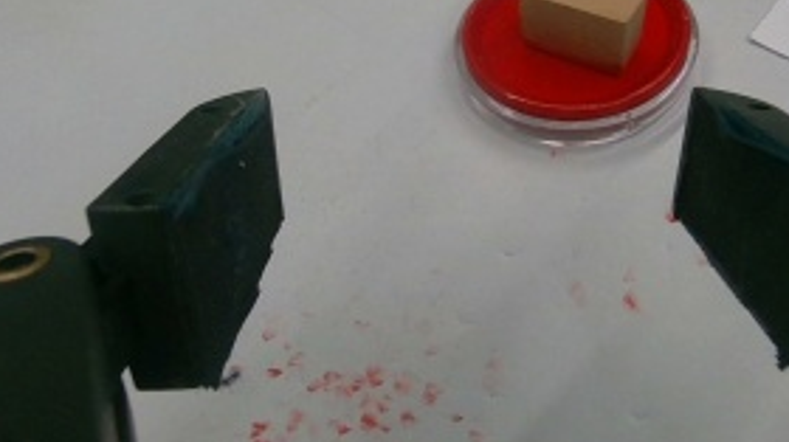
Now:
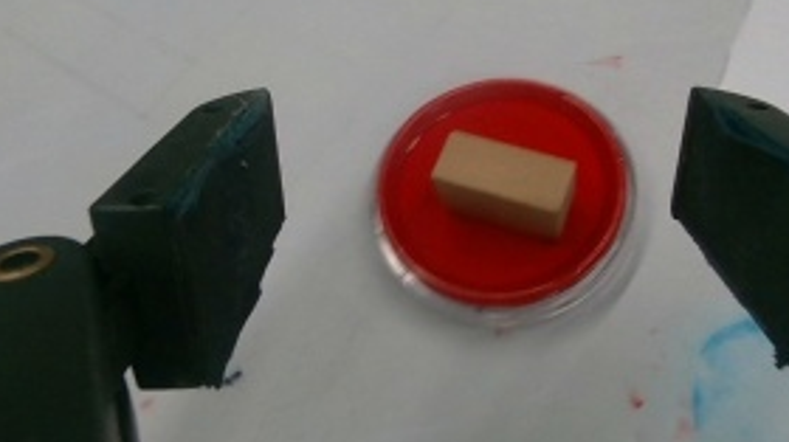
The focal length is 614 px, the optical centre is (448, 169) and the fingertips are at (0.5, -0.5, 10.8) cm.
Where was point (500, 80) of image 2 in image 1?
out of view
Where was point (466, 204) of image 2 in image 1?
[542, 29]
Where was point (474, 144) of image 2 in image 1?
out of view
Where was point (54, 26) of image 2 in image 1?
out of view
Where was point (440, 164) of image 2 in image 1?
out of view
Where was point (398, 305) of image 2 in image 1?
[467, 121]
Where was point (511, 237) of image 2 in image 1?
[577, 67]
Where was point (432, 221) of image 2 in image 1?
[510, 49]
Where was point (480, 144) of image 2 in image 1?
out of view
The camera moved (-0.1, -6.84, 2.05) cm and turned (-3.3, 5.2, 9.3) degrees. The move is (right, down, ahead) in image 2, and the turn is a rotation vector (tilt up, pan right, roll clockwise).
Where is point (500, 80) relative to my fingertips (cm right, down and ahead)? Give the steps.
Same point in image 1: out of view, so can't triangulate
Depth ≈ 20.0 cm
Right of the camera = (x - centre x) * depth / focal length = (500 - 448) * 20.0 / 614 = 1.7 cm
Down from the camera = (y - centre y) * depth / focal length = (80 - 169) * 20.0 / 614 = -2.9 cm
Offset = (right, down, depth) - fingertips = (1.7, -2.9, 20.0) - (0.5, -0.5, 10.8) = (1.2, -2.4, 9.2) cm
Would the fingertips close on that exact spot? no
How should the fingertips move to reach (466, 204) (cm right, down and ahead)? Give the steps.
Same point in image 1: (542, 29)
Lens distortion: small
Without the rotation = (542, 29) rotated by (3.3, -5.2, -9.3) degrees = (460, -16)
Parallax in y = -16 - 204 = -220 px
Pixels from centre = -16 - 169 = -185 px
Depth = (focal length * move down - pixels from centre * move ahead) / parallax = (614 * (-6.84) - (-185) * 2.05) / (-220) = (-4199.76 - (-379.25)) / (-220) = -3820.51 / (-220) = 17.4 cm
Right of the camera = (x - centre x) * depth / focal length = (466 - 448) * 17.4 / 614 = 0.5 cm
Down from the camera = (y - centre y) * depth / focal length = (204 - 169) * 17.4 / 614 = 1.0 cm
Offset = (right, down, depth) - fingertips = (0.5, 1.0, 17.4) - (0.5, -0.5, 10.8) = (0.0, 1.5, 6.6) cm
Would the fingertips close on that exact spot? no
